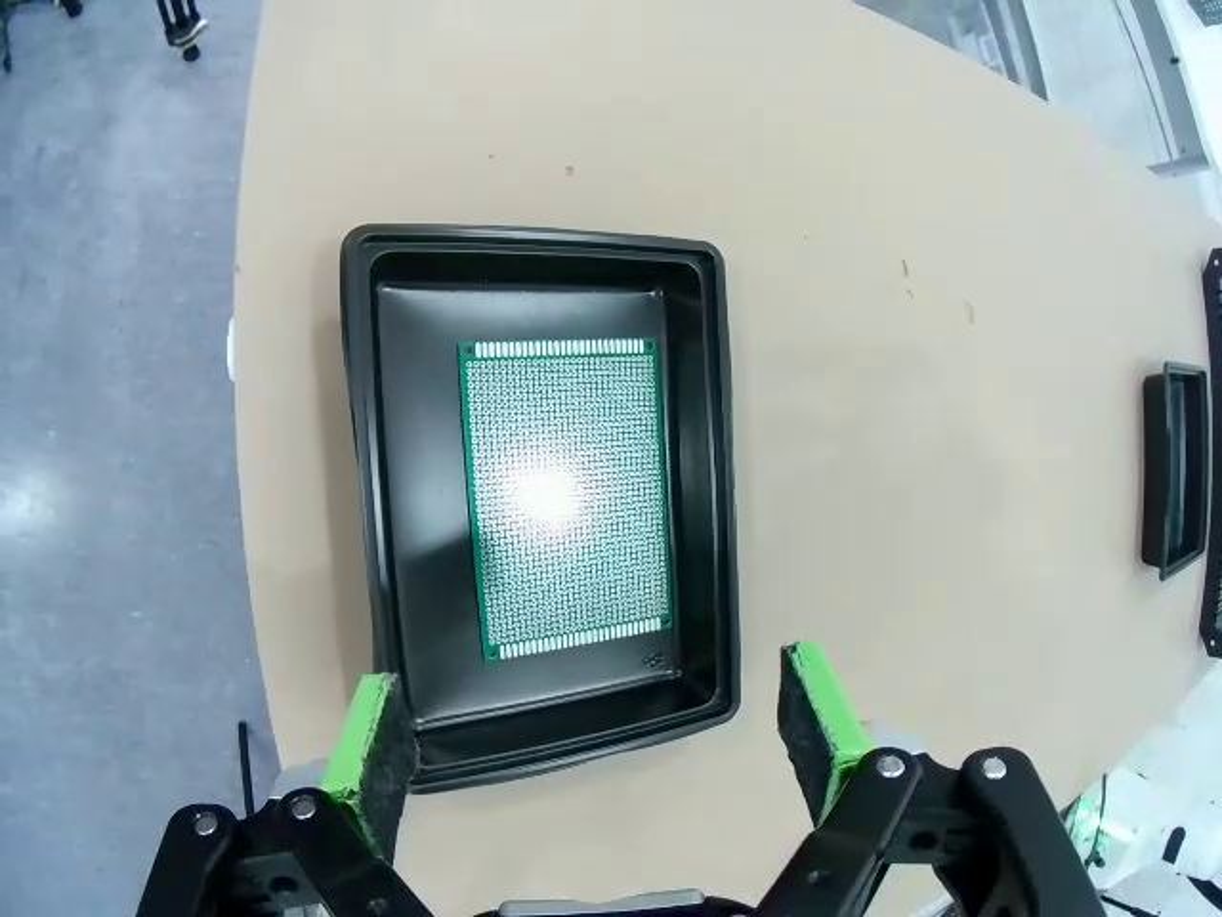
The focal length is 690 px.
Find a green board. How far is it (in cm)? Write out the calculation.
Pixel: (562, 415)
Edges: (558, 340), (577, 645)
Apparent size = sqrt((577 - 558)^2 + (645 - 340)^2) = 306 px
True size ≈ 12.0 cm
Depth = focal length * true size / apparent size = 690 * 12.0 / 306 = 27.1 cm
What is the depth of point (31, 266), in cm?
80.8
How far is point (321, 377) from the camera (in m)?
0.227
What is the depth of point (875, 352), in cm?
32.9
